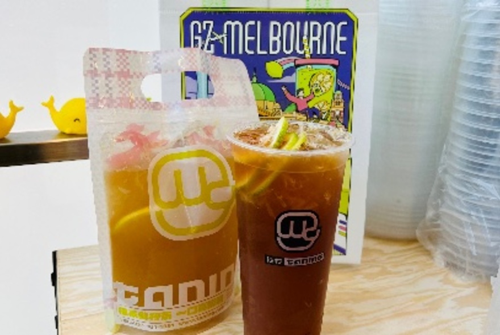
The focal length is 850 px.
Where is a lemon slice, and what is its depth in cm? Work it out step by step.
Pixel: (130, 218)
Opposite edges: (113, 229), (149, 208)
Size in pixels = √((149 − 113)² + (229 − 208)²) = 42 px
True size ≈ 3.5 cm
Distance = focal length × true size / size in pixels = 850 × 3.5 / 42 = 70.8 cm
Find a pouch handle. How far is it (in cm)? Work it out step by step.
Pixel: (134, 66)
Opposite edges: (85, 76), (249, 80)
Size in pixels = √((249 − 85)² + (80 − 76)²) = 164 px
True size ≈ 13.9 cm
Distance = focal length × true size / size in pixels = 850 × 13.9 / 164 = 72.0 cm
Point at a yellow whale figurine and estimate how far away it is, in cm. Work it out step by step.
Pixel: (69, 116)
Opposite edges: (42, 102), (86, 126)
Size in pixels = √((86 − 42)² + (126 − 102)²) = 50 px
True size ≈ 5.9 cm
Distance = focal length × true size / size in pixels = 850 × 5.9 / 50 = 100.3 cm
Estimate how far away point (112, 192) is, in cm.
70.9
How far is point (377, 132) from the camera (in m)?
0.907
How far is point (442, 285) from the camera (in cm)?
83.2
